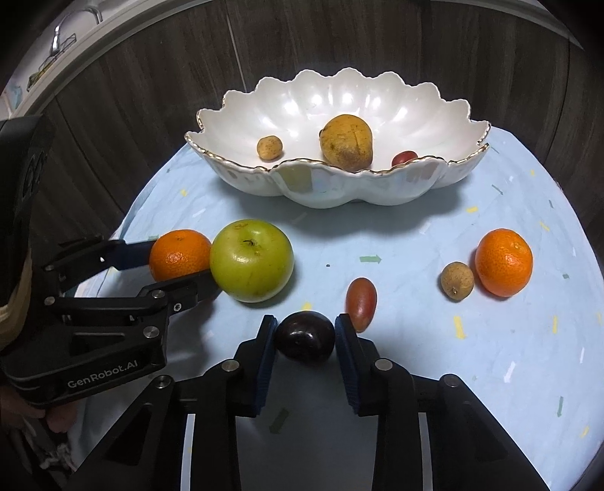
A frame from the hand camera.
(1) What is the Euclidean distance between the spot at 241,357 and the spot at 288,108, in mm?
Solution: 298 millimeters
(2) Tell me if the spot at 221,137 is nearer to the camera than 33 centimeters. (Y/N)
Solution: Y
